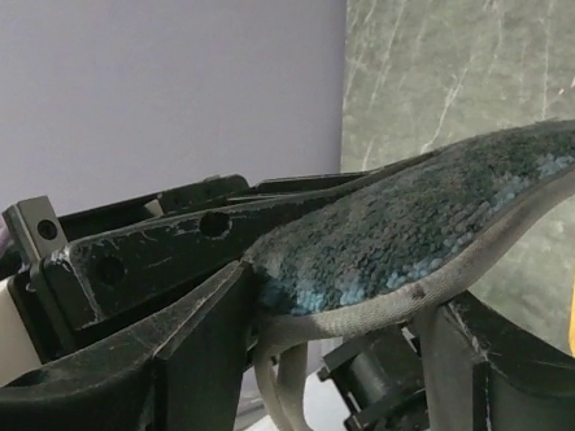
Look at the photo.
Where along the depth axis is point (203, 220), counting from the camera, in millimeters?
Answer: 172
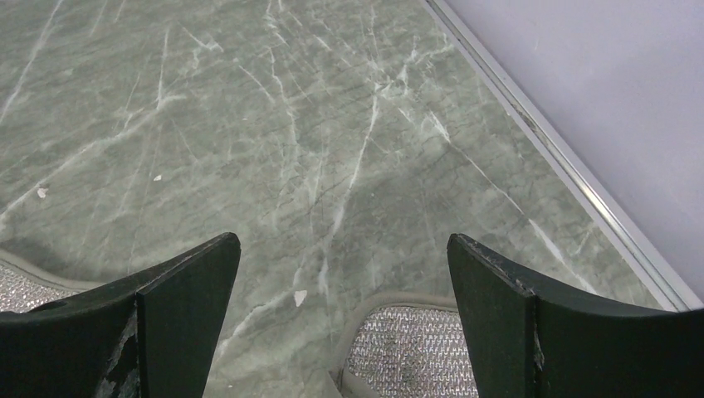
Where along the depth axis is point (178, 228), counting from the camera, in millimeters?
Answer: 231
